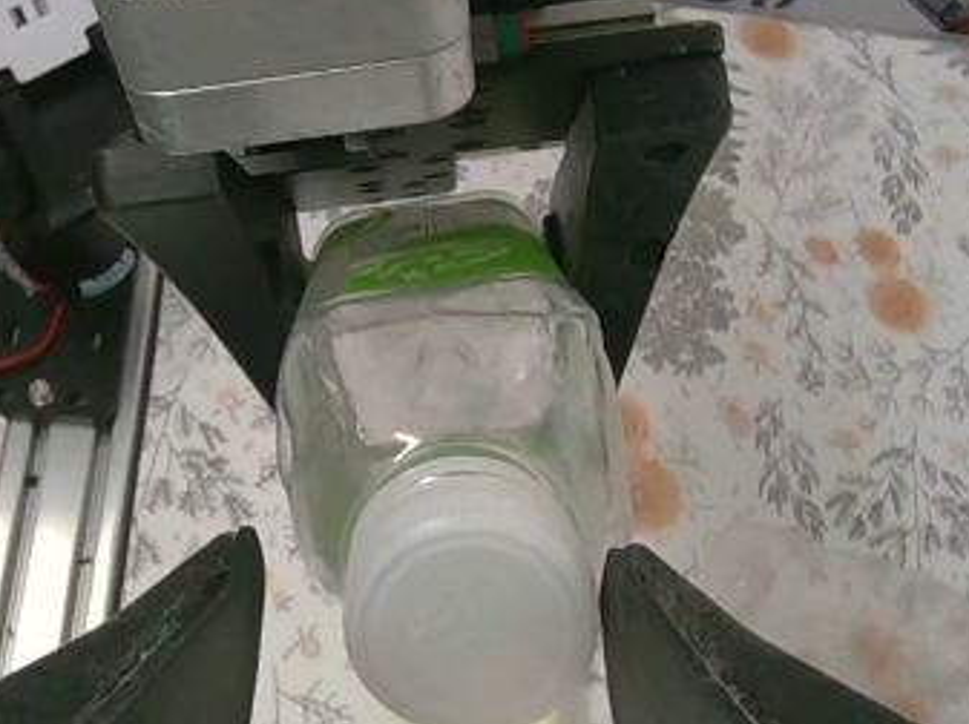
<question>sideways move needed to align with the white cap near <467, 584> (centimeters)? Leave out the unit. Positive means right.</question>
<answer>0.5</answer>
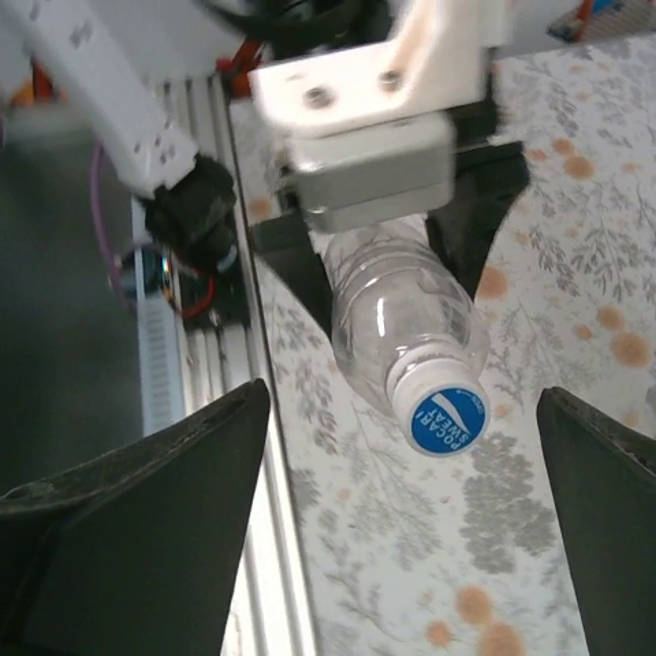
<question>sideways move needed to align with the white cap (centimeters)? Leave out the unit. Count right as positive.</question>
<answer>1.1</answer>
